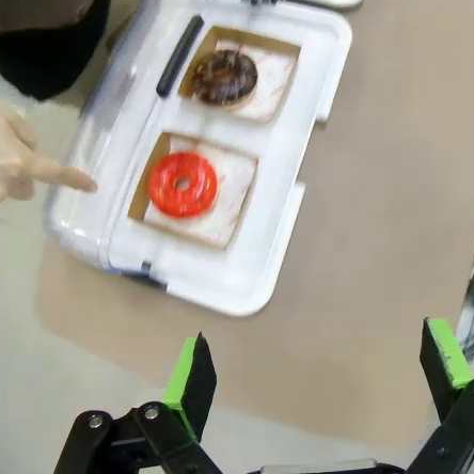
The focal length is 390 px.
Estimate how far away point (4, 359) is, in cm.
55.4
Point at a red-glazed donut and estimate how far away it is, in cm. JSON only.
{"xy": [183, 179], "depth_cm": 50.0}
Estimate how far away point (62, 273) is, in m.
0.504
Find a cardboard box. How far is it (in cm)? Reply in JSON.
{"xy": [214, 227], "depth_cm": 49.2}
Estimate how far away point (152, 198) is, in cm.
47.6
